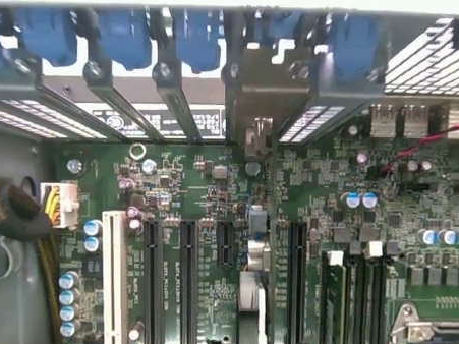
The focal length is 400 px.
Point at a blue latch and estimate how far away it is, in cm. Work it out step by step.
Pixel: (122, 35)
Opposite edges: (101, 41), (149, 37)
Span in pixels = √((149 − 101)² + (41 − 37)²) = 48 px
Real span ≈ 1.2 cm
Depth = focal length × real span / span in pixels = 400 × 1.2 / 48 = 10.0 cm
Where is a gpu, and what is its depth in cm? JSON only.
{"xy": [255, 309], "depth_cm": 15.9}
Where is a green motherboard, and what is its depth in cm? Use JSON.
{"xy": [403, 198], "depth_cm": 23.2}
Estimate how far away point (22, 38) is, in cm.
10.3
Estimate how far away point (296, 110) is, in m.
0.140
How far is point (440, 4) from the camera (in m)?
0.077
